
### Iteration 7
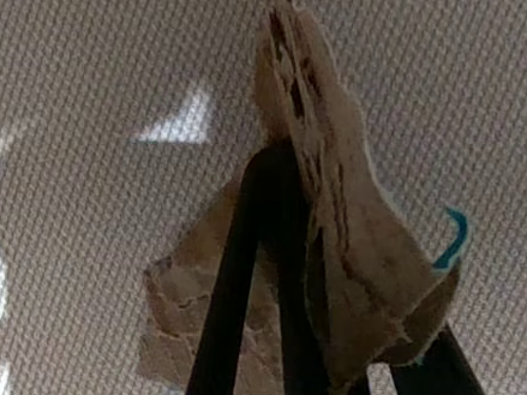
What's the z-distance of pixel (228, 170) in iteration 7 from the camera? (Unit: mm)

153 mm


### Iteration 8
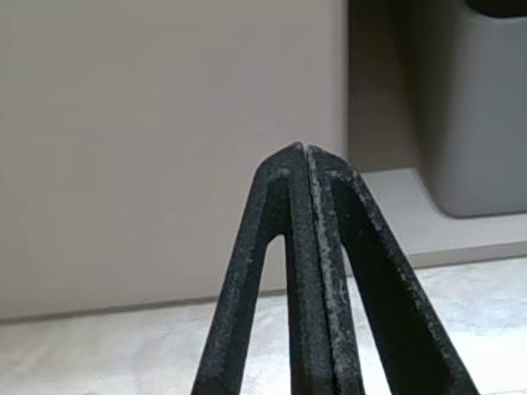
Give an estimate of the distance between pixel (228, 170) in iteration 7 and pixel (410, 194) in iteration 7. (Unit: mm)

36 mm

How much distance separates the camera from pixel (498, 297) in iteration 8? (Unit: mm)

839 mm

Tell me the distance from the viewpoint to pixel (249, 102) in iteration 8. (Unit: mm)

596 mm

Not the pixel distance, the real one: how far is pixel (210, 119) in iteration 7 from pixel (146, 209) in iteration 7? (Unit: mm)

22 mm

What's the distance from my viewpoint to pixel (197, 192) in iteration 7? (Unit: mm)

154 mm

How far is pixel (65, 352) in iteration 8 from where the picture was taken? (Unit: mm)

855 mm

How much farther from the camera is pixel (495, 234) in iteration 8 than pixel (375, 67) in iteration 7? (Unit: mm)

693 mm

